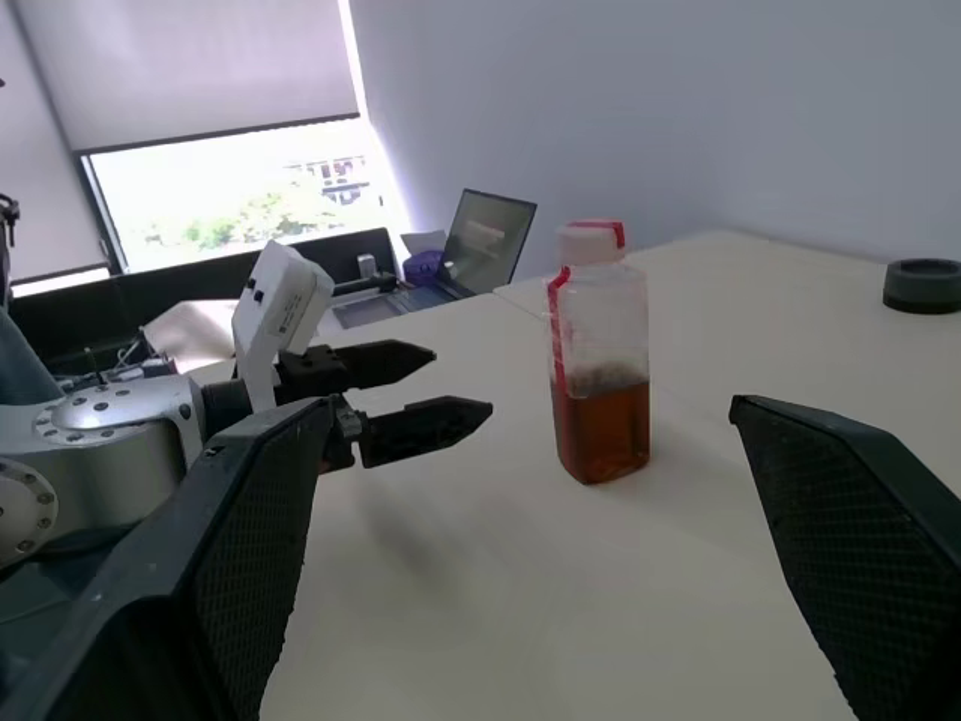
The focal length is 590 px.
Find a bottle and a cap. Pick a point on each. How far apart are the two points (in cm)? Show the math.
Bottle: pixel (598, 293), depth ≈ 32.4 cm
Cap: pixel (586, 241), depth ≈ 33.1 cm
Offset in the image plane ≈ 3.1 cm
Depth offset = 33.1 - 32.4 = 0.7 cm
Straight-line distance = sqrt(offset in the image plane^2 + depth offset^2) = sqrt(3.1^2 + 0.7^2) = 3.2 cm
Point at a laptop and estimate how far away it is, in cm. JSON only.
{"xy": [496, 226], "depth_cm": 119.2}
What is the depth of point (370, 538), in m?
0.345
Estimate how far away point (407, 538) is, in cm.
34.2
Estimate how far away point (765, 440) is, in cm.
9.0
